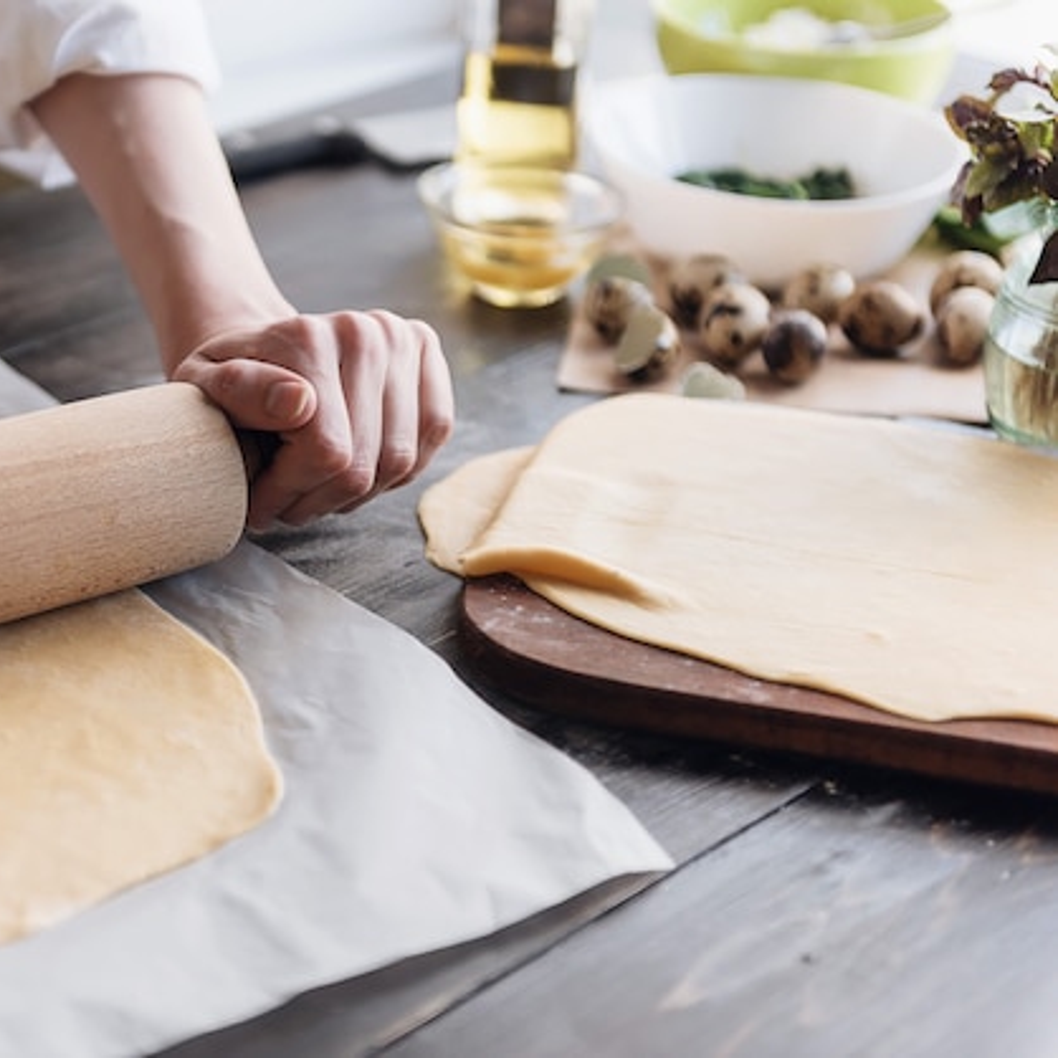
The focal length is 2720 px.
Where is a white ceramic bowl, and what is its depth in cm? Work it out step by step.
Location: (773, 145)
Opposite edges: (591, 145), (950, 186)
Apparent size = √((950 - 591)² + (186 - 145)²) = 361 px
Actual size ≈ 17.5 cm
Depth = focal length · actual size / apparent size = 2720 · 17.5 / 361 = 131.9 cm
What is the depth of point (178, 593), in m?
1.039
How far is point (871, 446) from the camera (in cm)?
110.1
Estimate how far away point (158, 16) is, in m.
1.194
